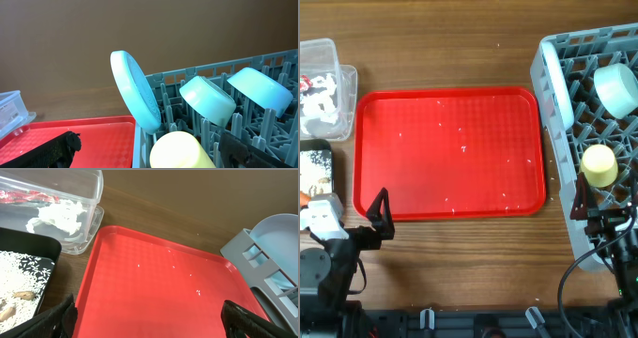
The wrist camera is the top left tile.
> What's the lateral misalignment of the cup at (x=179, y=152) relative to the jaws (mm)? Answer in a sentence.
The lateral move that lines the hand up with the cup at (x=179, y=152) is 32 mm right.
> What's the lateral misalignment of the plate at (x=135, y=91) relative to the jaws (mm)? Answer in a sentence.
The lateral move that lines the hand up with the plate at (x=135, y=91) is 16 mm left.
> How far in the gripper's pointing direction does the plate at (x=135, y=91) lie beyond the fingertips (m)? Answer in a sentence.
Moving straight along its axis, the tool tip reaches the level of the plate at (x=135, y=91) after 0.099 m.
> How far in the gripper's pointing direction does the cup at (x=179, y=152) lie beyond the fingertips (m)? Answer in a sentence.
The along-axis distance from the fingertips to the cup at (x=179, y=152) works out to 0.038 m.
